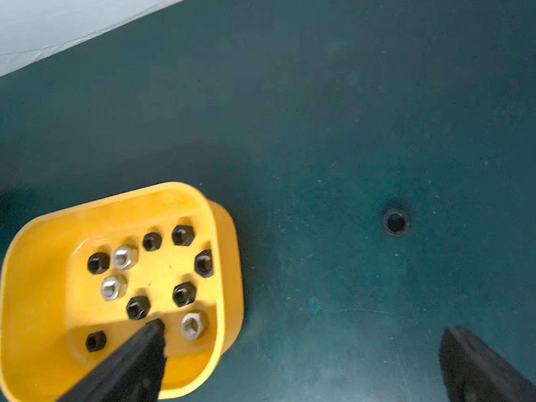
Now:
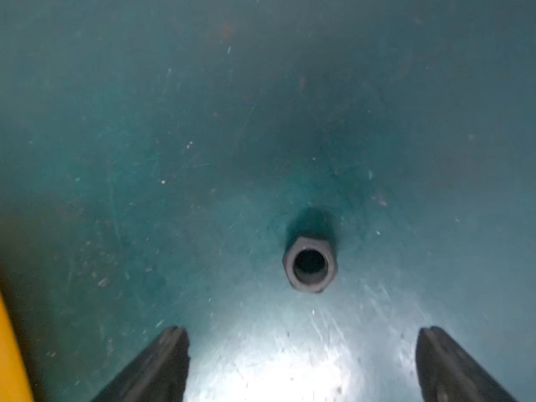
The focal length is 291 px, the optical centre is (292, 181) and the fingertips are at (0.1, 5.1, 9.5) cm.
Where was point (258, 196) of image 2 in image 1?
[367, 189]
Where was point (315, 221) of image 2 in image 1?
[398, 204]
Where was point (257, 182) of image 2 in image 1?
[367, 182]
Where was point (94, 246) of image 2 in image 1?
[281, 211]
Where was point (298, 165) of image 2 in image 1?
[390, 174]
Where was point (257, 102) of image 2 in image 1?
[369, 143]
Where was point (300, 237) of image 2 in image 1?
[391, 208]
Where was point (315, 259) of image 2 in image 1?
[399, 219]
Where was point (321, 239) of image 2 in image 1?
[402, 210]
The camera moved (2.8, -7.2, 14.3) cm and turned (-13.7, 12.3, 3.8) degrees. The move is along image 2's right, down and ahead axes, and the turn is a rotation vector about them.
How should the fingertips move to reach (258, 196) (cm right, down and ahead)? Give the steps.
Same point in image 1: (367, 189)
Lens distortion: small
Corrected for the turn = (367, 189) rotated by (13.7, -12.3, -3.8) degrees = (302, 116)
Parallax in y = 116 - 196 = -80 px
Pixels from centre = 116 - 181 = -65 px
Depth = (focal length * move down - pixels from centre * move ahead) / parallax = (291 * (-7.2) - (-65) * 14.3) / (-80) = (-2095.2 - (-929.5)) / (-80) = -1165.7 / (-80) = 14.6 cm
Right of the camera = (x - centre x) * depth / focal length = (258 - 292) * 14.6 / 291 = -1.7 cm
Down from the camera = (y - centre y) * depth / focal length = (196 - 181) * 14.6 / 291 = 0.8 cm
From the fingertips = (right, down, depth) - fingertips = (-1.7, 0.8, 14.6) - (0.1, 5.1, 9.5) = (-1.8, -4.3, 5.1) cm
Between the fingers? no
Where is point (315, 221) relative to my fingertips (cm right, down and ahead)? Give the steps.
Same point in image 1: (398, 204)
Lens distortion: small
Corrected for the turn = (398, 204) rotated by (13.7, -12.3, -3.8) degrees = (331, 130)
Parallax in y = 130 - 221 = -91 px
Pixels from centre = 130 - 181 = -51 px
Depth = (focal length * move down - pixels from centre * move ahead) / parallax = (291 * (-7.2) - (-51) * 14.3) / (-91) = (-2095.2 - (-729.3)) / (-91) = -1365.9 / (-91) = 15.0 cm
Right of the camera: about 1.2 cm
Down from the camera: about 1.9 cm
From the fingertips = (right, down, depth) - fingertips = (1.2, 1.9, 15.0) - (0.1, 5.1, 9.5) = (1.1, -3.2, 5.5) cm
Between the fingers? no
